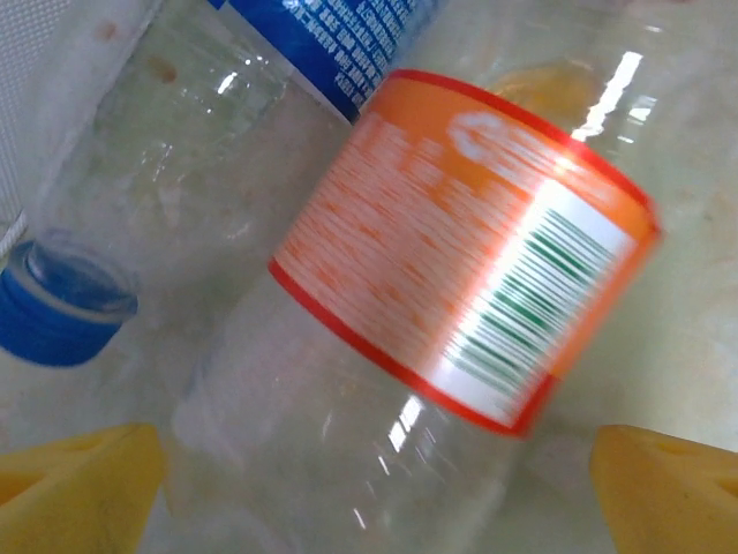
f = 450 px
Query: Length of the straight line joining the surface at x=178, y=345 and the surface at x=581, y=446?
Result: About 11.9 cm.
Query: Give the 3D distance separating the surface at x=587, y=47 and the surface at x=513, y=204.
Result: About 7.6 cm.
Query: Which is farther from the spot the photo was taken from, the surface at x=178, y=345 or the surface at x=89, y=519?
Result: The surface at x=178, y=345.
